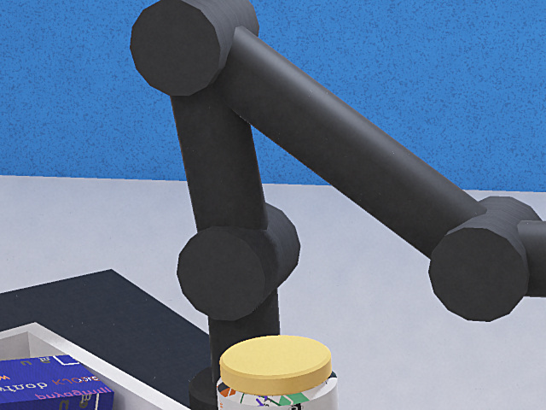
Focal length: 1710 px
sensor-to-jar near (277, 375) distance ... 1.13 m
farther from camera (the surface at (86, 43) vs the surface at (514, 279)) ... the surface at (86, 43)
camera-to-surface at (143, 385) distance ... 1.20 m
